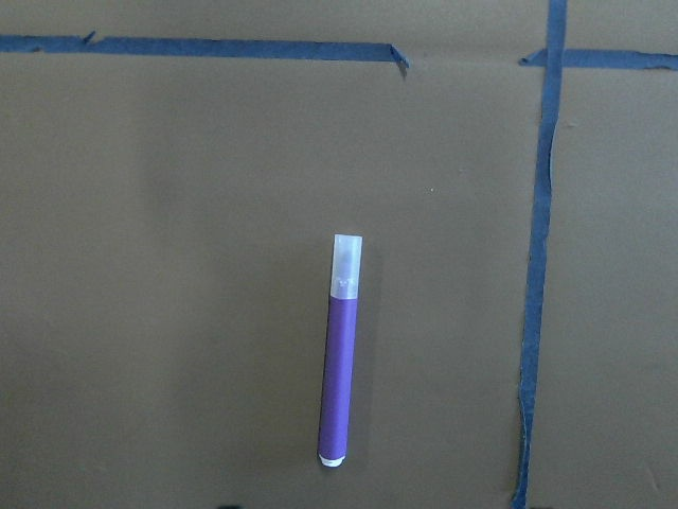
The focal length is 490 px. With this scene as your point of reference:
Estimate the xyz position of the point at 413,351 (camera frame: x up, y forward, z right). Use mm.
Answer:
(-57, 285, 43)

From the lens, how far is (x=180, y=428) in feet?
0.97

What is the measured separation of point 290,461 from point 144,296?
0.13 metres

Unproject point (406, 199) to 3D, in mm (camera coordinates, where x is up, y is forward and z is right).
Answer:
(30, 281, 38)

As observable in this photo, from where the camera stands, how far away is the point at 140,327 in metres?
0.29

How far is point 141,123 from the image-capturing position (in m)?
0.29

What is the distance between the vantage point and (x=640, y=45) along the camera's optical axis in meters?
0.27

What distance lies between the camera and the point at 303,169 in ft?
0.93

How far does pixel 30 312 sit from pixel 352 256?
7.83 inches

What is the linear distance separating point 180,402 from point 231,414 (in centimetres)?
3.2

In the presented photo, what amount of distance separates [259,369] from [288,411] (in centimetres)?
3.1

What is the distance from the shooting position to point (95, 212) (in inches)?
11.43

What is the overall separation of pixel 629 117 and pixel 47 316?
35.7 cm

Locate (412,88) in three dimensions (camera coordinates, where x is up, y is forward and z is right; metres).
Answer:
(0.093, 0.277, 0.041)

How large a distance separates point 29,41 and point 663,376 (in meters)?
0.42

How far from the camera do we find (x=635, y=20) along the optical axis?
268 mm

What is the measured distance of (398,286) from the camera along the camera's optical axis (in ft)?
0.93

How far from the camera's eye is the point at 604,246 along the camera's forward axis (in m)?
0.28
